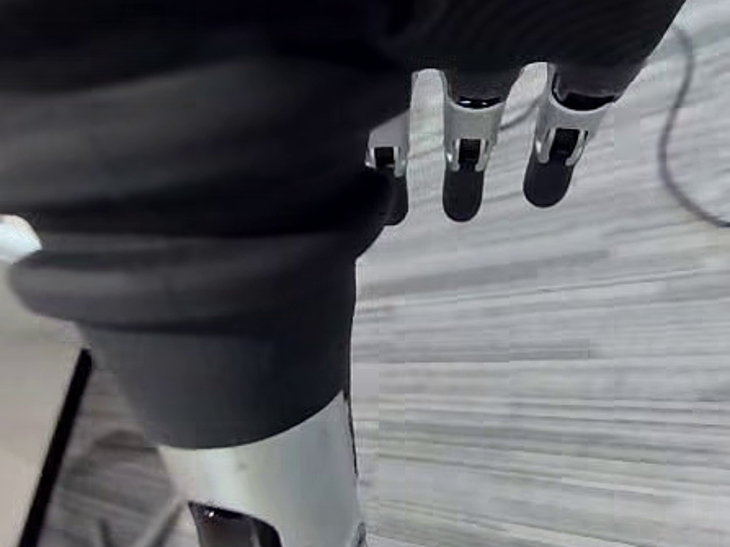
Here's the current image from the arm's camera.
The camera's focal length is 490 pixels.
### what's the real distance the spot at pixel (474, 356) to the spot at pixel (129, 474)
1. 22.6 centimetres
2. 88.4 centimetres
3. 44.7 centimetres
2

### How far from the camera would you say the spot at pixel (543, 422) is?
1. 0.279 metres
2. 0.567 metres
2

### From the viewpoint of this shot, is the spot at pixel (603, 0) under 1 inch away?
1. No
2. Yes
1

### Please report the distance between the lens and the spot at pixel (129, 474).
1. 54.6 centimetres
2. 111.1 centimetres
2

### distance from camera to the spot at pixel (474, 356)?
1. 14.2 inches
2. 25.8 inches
2

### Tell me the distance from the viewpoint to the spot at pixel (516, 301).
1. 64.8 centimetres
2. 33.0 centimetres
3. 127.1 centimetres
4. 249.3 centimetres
1

